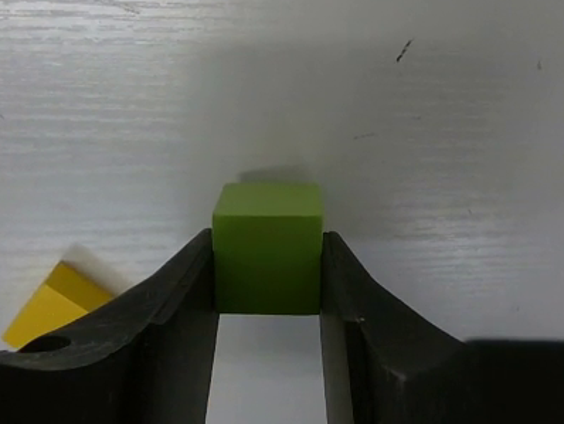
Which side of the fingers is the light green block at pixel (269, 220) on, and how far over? 0.1 cm right
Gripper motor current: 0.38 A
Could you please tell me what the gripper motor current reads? 0.38 A
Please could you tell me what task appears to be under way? Picking up or placing a block
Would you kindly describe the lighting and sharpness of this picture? The lighting is rather dim and uneven, and the image is a little soft.
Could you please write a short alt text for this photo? A black gripper holds a green block above a pale surface, with a yellow block off to the left.
